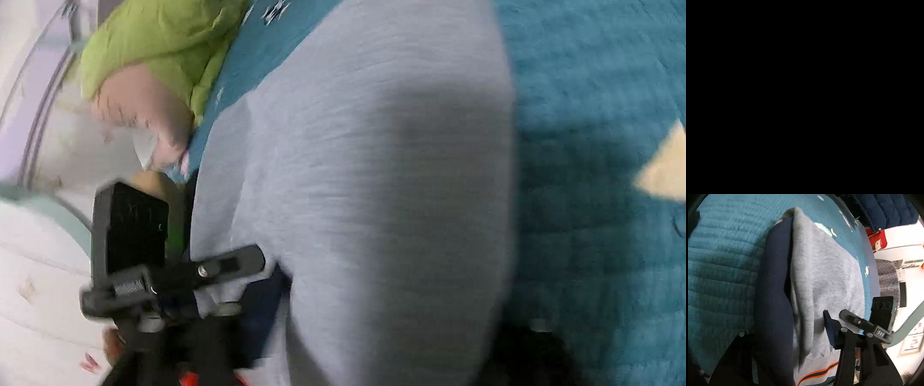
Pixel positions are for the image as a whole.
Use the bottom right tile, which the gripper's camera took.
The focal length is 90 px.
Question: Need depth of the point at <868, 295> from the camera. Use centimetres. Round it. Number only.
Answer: 45

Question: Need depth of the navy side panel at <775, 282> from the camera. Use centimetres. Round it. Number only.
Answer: 7

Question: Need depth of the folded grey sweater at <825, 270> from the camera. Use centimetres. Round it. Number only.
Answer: 13

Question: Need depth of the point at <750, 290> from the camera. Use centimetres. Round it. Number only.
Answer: 8

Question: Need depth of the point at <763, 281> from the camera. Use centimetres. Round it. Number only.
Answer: 7

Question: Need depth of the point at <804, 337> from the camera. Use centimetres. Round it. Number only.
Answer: 8

